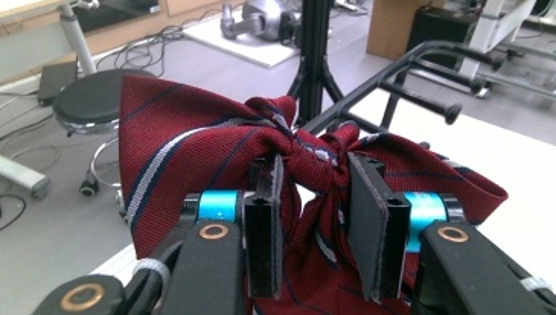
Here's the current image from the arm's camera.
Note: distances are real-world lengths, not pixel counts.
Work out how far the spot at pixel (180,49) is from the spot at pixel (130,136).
Somewhere around 2.362 m.
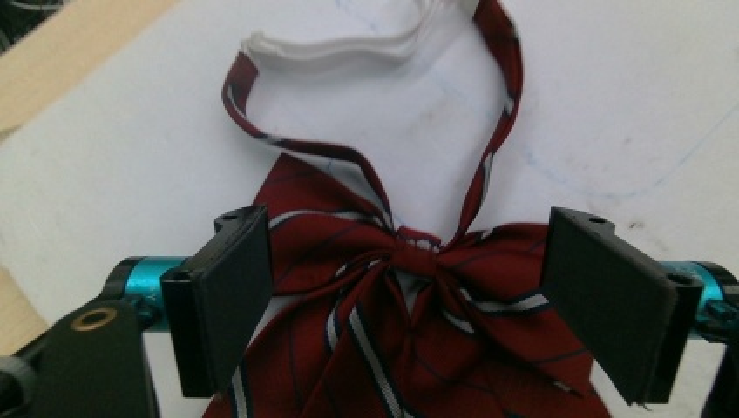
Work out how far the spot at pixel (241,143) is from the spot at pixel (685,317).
Somewhere around 0.153 m.
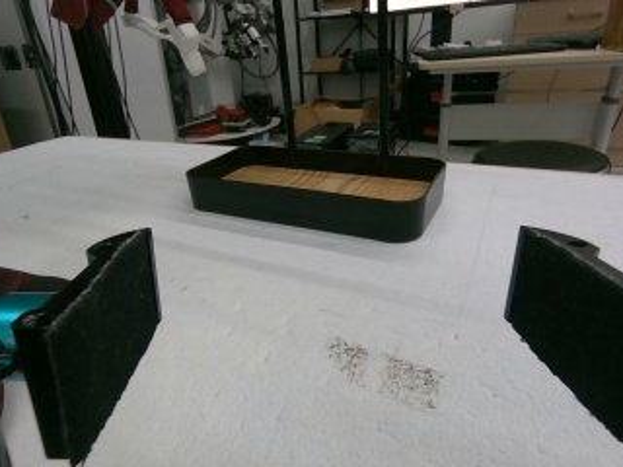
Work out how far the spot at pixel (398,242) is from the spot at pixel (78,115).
Somewhere around 1.464 m.
